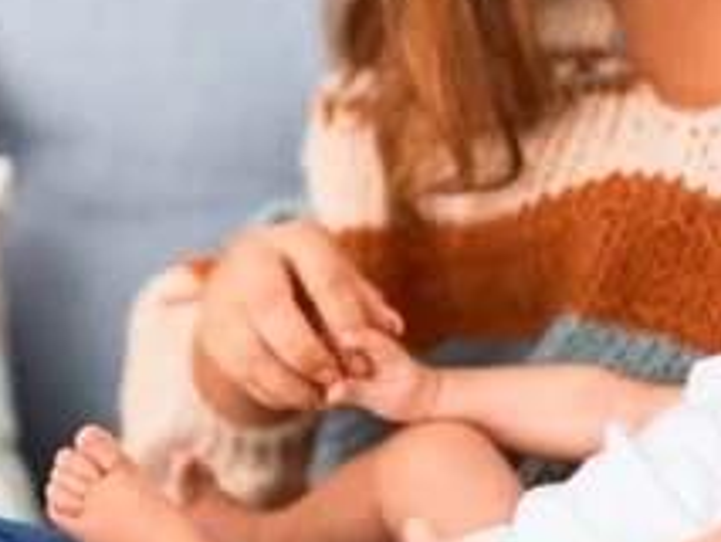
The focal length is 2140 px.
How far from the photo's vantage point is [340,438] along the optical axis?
153 cm

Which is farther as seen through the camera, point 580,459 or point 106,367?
point 106,367

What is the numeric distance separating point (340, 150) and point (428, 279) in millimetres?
113

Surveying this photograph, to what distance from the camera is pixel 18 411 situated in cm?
188

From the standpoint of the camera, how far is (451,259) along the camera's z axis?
4.97 feet

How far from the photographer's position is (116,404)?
5.97 ft

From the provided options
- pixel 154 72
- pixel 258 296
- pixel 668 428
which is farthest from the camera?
pixel 154 72

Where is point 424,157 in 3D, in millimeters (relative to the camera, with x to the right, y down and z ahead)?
(45, -79, 1490)

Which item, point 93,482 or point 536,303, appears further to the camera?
point 536,303

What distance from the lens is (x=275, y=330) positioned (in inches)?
51.6

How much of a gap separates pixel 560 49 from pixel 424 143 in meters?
0.12

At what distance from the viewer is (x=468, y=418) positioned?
1.33m

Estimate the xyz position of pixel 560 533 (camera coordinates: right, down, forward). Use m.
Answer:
(0.10, 0.13, 1.08)

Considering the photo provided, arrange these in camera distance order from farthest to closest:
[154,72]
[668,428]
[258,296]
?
[154,72], [258,296], [668,428]

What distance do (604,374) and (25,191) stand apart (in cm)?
78

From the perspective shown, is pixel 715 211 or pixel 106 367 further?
pixel 106 367

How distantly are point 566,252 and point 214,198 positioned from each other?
449 mm

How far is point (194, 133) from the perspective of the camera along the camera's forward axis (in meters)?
1.80

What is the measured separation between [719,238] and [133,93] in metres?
0.65

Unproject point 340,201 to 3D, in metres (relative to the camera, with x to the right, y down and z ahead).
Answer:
(-0.01, -0.05, 1.54)

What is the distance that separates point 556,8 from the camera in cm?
152

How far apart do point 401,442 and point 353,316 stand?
3.3 inches

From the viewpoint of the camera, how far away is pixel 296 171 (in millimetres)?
1795
